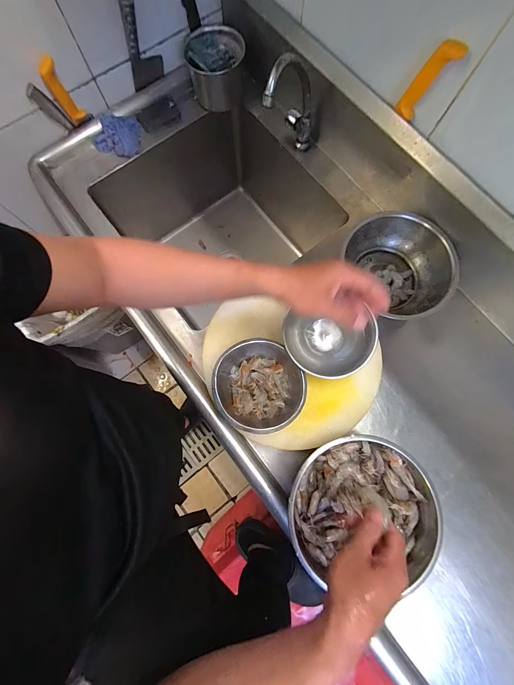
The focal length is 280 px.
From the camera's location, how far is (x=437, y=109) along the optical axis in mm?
508

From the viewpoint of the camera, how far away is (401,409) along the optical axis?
2.065 feet

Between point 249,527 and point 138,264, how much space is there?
748 mm

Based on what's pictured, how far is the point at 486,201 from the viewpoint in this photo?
526 millimetres

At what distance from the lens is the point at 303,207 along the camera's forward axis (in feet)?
3.368

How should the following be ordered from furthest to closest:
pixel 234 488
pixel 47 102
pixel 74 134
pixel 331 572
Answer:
1. pixel 234 488
2. pixel 74 134
3. pixel 47 102
4. pixel 331 572

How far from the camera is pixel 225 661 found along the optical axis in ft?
0.965

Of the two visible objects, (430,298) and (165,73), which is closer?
(430,298)

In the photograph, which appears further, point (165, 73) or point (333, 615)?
point (165, 73)

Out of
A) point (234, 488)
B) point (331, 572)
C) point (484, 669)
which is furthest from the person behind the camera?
point (234, 488)

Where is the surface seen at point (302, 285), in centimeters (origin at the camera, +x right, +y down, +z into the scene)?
(5.6, -7.1, 34.9)

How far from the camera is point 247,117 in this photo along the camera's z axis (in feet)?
2.523

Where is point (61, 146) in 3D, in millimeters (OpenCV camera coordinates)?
(-505, -506, 726)

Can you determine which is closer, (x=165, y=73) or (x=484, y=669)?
(x=484, y=669)

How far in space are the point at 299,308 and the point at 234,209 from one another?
86.8cm

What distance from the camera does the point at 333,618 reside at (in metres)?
0.286

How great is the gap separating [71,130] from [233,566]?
4.013 feet

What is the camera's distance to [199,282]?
37.6cm

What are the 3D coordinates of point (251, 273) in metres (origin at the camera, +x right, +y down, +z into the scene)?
(-0.008, -0.089, 0.360)

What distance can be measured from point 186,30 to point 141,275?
2.487ft

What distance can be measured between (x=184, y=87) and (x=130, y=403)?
866 millimetres

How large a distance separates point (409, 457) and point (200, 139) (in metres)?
0.935

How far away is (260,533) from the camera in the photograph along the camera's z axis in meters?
0.744
